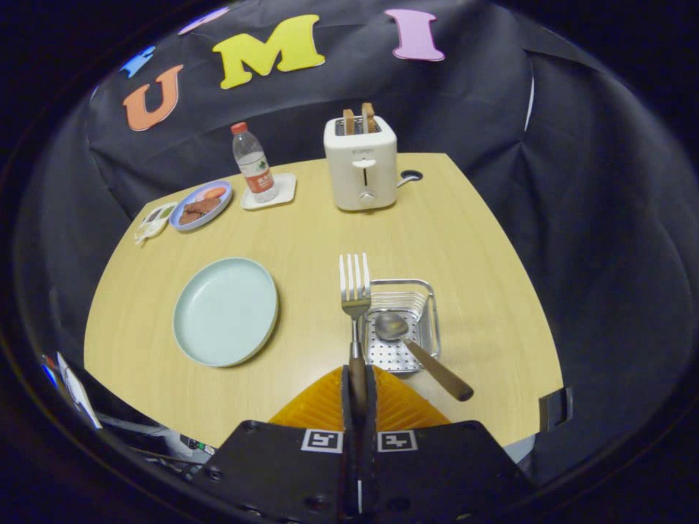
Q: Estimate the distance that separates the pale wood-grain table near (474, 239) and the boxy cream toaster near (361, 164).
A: 25.2cm
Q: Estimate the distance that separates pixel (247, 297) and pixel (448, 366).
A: 32.5cm
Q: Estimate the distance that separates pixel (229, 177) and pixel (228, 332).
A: 61.8cm
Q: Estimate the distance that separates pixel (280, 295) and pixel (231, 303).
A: 9.0cm
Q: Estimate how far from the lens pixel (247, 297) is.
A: 35.7cm
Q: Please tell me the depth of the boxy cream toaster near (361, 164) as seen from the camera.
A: 35.3cm
